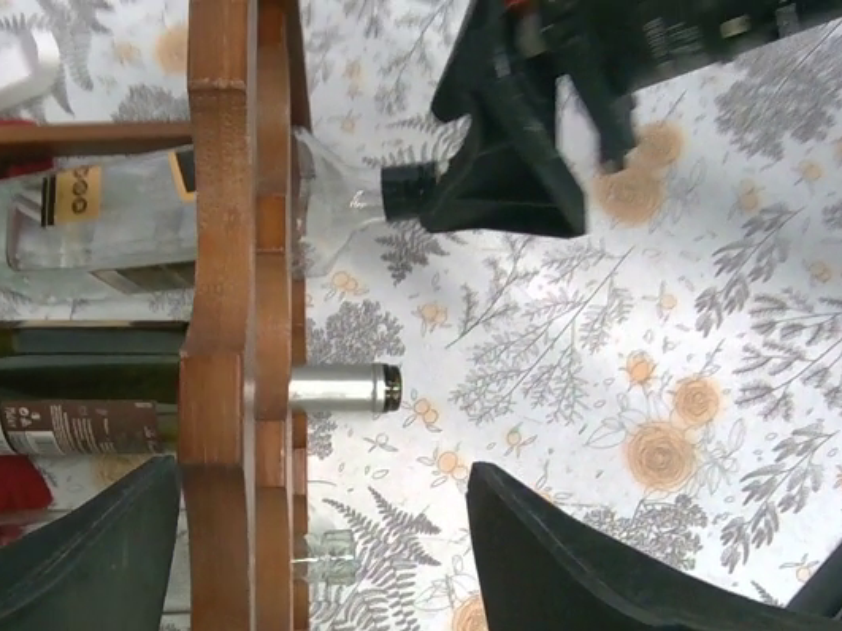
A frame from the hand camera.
To get rid of the part of the rack at x=241, y=432 with a single half-width crop, which side should I cut away, left or right? Answer: left
Would it be wrong to say the part of the rack at x=241, y=432 is in the right half of the picture? Answer: yes
